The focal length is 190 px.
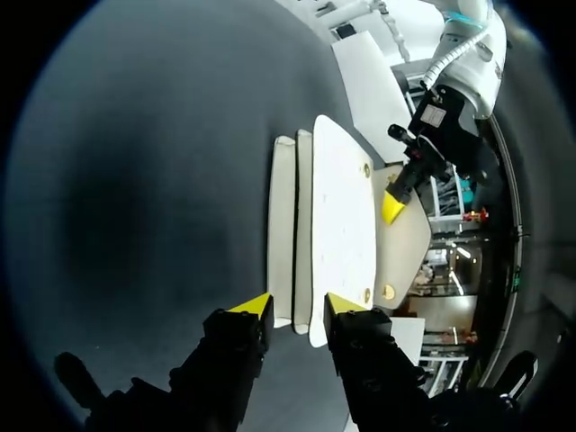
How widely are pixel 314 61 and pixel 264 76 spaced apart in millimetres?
207

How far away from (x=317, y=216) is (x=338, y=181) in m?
0.05

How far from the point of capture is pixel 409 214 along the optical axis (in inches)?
8.05

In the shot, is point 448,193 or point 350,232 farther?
point 448,193

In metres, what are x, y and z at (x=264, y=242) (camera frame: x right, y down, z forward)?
(-0.030, 0.017, 0.167)

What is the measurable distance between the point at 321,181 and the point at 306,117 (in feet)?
0.50

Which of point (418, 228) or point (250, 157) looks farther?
point (418, 228)

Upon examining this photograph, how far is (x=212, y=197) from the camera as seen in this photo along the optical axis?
13.1 centimetres

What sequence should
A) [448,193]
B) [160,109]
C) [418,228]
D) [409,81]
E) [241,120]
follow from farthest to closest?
[409,81] → [448,193] → [418,228] → [241,120] → [160,109]

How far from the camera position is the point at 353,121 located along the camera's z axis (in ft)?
1.31

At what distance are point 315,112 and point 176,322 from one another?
12.29 inches

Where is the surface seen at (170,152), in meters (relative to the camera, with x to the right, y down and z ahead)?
(-0.088, -0.049, 0.103)

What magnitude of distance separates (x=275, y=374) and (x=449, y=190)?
263.0 centimetres

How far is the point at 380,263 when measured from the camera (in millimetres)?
229

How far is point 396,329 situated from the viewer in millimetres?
484

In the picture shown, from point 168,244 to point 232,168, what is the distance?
7.9 centimetres

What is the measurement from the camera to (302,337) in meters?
0.20

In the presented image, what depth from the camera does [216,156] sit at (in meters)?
0.13

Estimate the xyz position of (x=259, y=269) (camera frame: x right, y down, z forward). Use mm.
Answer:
(-33, 40, 161)

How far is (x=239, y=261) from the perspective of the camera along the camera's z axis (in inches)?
5.74

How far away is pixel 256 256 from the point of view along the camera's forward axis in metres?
0.16

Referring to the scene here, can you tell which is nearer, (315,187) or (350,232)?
(315,187)

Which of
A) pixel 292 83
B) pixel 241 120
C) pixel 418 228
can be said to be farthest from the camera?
pixel 292 83
